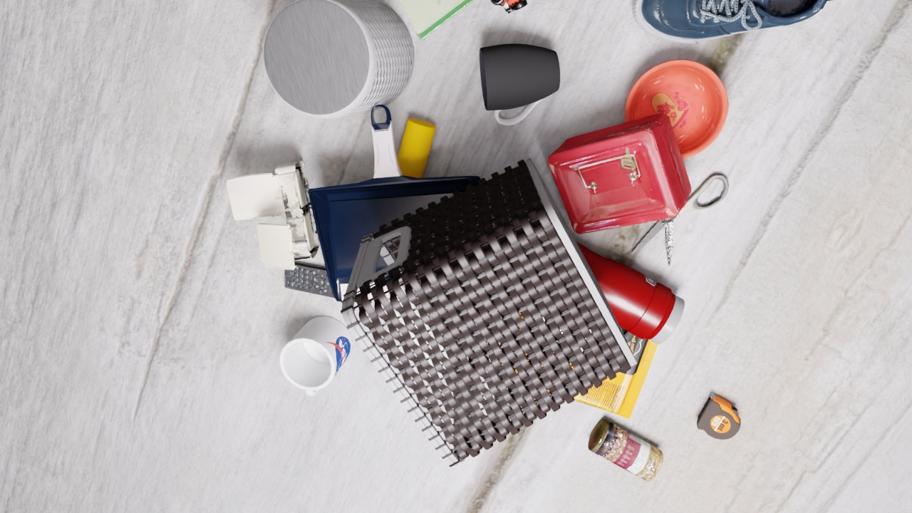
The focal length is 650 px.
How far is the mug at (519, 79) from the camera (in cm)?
89.4
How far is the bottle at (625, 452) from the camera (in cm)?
104.6
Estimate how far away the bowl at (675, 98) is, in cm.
87.7
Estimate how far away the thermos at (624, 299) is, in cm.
95.3
